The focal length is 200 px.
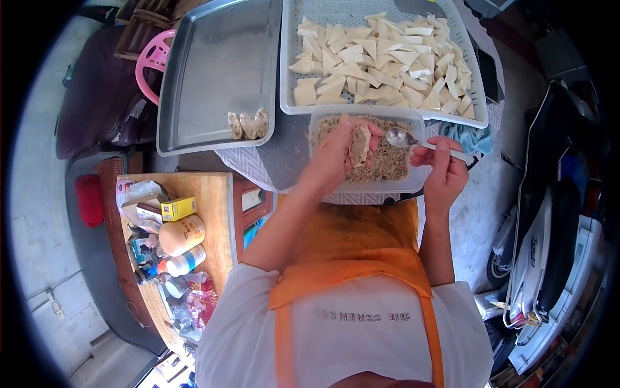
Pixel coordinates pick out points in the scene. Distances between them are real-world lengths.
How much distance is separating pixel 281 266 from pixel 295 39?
48.0 cm

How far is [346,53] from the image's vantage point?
0.29 m

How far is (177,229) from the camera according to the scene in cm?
47.2

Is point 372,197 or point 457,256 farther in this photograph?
point 457,256

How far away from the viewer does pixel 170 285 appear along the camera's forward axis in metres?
0.56

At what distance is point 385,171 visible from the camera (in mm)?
373

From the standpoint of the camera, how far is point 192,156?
3.807ft

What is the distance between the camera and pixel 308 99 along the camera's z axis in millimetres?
347

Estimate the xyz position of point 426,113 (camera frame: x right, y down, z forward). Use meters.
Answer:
(0.222, -0.178, 0.317)

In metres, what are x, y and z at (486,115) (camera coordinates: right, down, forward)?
(0.396, -0.204, 0.287)

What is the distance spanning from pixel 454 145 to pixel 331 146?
170 mm

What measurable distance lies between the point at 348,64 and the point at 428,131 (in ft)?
0.73

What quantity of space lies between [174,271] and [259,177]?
42.2 cm

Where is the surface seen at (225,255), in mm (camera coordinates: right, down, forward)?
(-303, 176, 622)

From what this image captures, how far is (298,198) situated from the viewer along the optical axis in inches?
10.74

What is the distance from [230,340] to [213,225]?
1.673ft

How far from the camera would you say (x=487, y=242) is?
0.98m

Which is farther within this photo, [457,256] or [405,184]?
[457,256]

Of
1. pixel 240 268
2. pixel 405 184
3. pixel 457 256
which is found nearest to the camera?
pixel 240 268

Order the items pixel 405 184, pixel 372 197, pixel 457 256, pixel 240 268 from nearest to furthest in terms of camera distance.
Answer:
pixel 240 268 → pixel 405 184 → pixel 372 197 → pixel 457 256

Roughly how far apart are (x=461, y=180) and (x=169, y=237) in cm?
67.6

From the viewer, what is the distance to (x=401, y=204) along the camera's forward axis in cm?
44.1

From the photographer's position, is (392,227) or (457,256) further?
(457,256)
